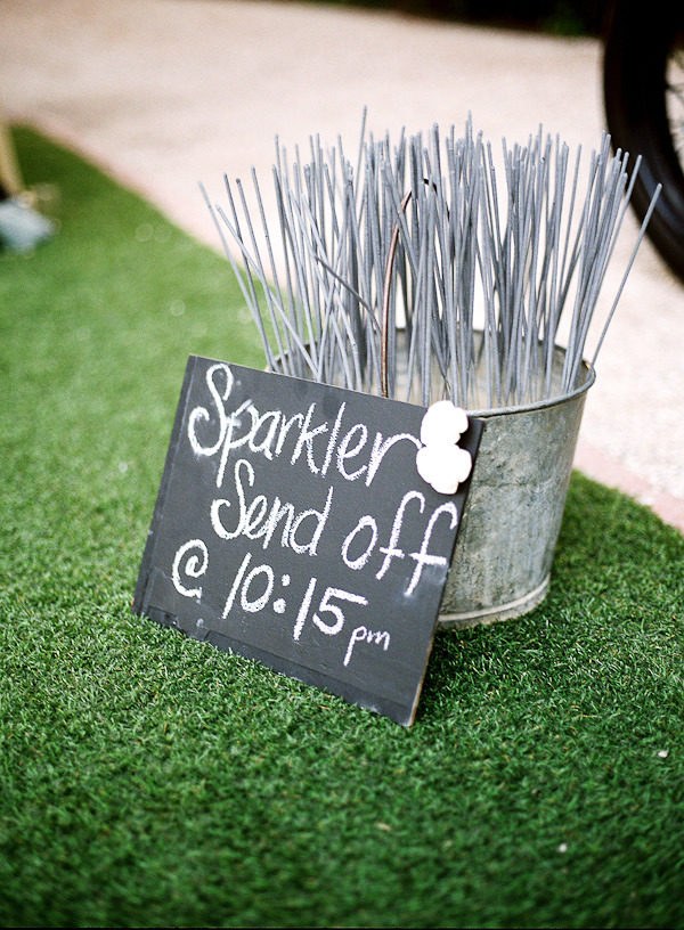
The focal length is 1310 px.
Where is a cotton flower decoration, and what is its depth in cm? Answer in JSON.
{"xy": [444, 448], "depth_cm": 110.3}
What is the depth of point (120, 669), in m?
1.221
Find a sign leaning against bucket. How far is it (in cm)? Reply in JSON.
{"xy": [308, 530], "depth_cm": 117.5}
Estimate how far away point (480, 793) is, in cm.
108.4
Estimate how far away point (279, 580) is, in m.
1.185
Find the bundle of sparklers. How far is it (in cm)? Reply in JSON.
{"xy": [433, 264], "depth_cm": 117.1}
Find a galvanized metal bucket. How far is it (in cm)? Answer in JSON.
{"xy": [513, 508], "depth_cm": 119.9}
